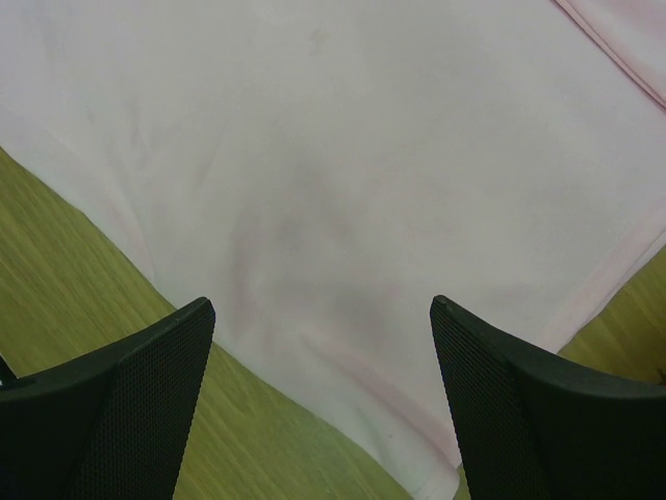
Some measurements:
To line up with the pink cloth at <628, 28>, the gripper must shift right.
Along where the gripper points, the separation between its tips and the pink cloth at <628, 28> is 0.17 meters.
